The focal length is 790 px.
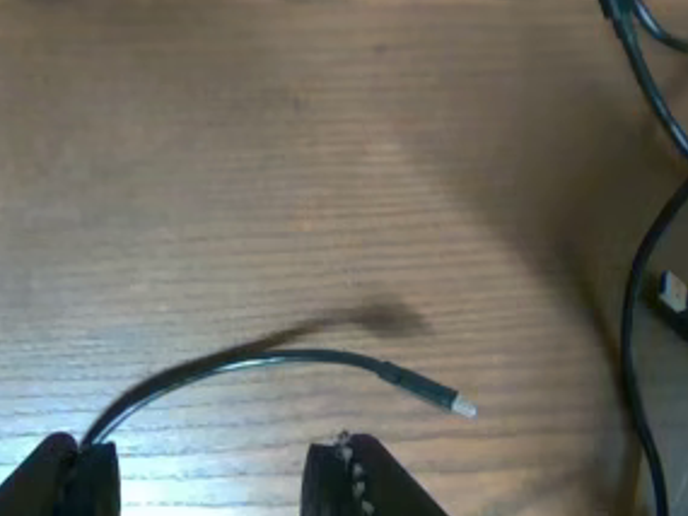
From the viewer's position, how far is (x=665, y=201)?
0.337m

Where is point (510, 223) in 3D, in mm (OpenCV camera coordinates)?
(61, -14, 311)

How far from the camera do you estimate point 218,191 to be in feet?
0.876

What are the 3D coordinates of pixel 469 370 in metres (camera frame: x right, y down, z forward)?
(0.045, 0.041, 0.307)

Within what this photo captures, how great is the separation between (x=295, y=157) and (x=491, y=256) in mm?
85

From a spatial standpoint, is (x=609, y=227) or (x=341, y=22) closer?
(x=341, y=22)

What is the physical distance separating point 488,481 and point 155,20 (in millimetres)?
208

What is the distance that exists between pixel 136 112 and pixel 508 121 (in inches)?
5.57

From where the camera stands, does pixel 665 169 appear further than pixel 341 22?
Yes

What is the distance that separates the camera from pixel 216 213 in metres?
0.267

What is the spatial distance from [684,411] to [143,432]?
0.218 m

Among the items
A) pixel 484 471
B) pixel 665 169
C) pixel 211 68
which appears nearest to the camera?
pixel 211 68

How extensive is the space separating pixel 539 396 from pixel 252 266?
12.4cm

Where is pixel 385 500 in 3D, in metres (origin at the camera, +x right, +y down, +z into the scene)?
(0.004, 0.024, 0.080)

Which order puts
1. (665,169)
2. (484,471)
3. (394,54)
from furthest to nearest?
(665,169) → (484,471) → (394,54)

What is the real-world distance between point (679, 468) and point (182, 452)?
0.203 meters

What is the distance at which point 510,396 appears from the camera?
31.4 cm

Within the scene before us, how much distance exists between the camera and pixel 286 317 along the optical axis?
0.278 metres

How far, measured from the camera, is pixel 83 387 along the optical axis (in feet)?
0.828

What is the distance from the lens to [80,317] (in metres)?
0.251

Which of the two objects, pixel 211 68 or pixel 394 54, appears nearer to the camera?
pixel 211 68

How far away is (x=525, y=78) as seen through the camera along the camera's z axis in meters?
0.311

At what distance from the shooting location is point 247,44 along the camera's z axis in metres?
0.269
